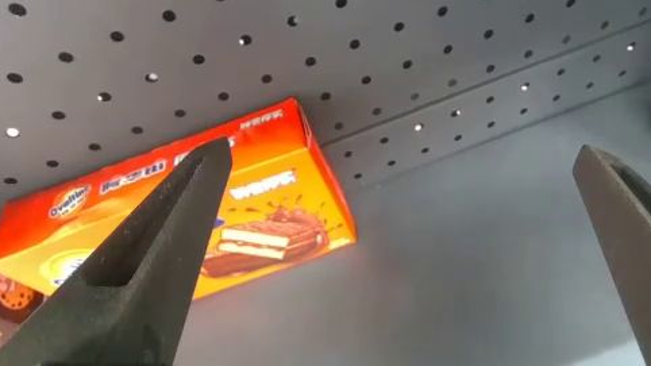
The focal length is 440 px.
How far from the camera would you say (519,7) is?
0.229m

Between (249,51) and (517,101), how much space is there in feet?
0.582

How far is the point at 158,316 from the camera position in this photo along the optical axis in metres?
0.088

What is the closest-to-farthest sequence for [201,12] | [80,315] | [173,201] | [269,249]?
1. [80,315]
2. [173,201]
3. [201,12]
4. [269,249]

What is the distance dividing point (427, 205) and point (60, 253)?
210mm

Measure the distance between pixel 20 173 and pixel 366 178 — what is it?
196 millimetres

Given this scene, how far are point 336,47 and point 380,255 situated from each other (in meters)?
0.132

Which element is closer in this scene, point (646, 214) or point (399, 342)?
point (646, 214)

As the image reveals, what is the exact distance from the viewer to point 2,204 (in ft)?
0.828

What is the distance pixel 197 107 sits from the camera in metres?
0.234

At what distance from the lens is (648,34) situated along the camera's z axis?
261 mm

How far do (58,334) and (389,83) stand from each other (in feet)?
0.689

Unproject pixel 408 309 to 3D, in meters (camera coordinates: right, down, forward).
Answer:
(0.050, 0.075, 0.259)

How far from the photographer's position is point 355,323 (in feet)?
0.862

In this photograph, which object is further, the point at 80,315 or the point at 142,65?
the point at 142,65

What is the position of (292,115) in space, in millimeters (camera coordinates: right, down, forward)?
(-16, -35, 230)

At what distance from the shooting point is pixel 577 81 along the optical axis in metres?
0.281

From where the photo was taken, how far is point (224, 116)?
242 mm

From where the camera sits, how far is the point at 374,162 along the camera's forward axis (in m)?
0.296

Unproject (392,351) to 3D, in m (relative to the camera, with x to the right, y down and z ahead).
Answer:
(0.039, 0.096, 0.248)

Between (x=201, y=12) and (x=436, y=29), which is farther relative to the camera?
(x=436, y=29)

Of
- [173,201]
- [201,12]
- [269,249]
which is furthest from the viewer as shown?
[269,249]

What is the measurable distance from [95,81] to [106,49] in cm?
1.8
